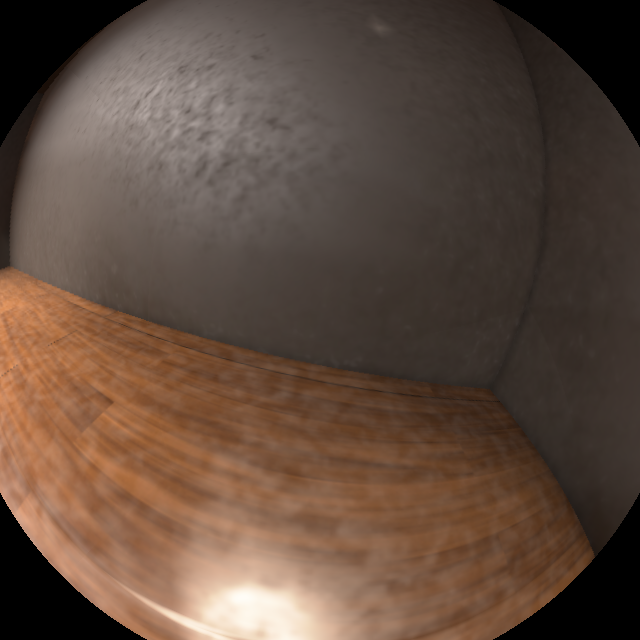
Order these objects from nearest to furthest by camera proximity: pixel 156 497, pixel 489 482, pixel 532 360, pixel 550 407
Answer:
pixel 156 497
pixel 489 482
pixel 550 407
pixel 532 360

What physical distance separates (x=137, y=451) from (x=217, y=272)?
48.0 cm

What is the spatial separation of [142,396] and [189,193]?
54.5cm

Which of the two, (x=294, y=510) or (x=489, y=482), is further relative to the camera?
(x=489, y=482)

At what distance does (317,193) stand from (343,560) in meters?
0.692

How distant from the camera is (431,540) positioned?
0.176 meters

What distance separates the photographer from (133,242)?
53.4 centimetres

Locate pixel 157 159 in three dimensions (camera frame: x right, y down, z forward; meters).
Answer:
(-0.529, -0.523, 0.435)

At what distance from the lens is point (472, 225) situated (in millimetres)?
456

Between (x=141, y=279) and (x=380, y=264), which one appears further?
(x=141, y=279)

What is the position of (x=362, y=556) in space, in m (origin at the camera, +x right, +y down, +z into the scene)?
(0.056, 0.312, 0.163)

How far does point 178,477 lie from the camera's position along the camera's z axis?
0.723 feet

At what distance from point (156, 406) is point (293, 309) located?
409 millimetres

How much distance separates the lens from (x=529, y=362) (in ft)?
1.497

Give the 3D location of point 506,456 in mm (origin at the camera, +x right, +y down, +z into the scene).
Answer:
(456, 334, 321)

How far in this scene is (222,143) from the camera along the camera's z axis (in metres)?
0.426

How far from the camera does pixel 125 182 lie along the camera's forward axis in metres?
0.456

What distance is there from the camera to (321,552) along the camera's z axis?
0.550 feet

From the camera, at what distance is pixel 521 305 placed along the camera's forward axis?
51.0cm

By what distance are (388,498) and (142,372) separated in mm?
582

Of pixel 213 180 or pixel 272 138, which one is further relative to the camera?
pixel 213 180

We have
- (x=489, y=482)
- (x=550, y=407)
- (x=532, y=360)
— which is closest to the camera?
(x=489, y=482)

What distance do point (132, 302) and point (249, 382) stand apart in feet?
1.939
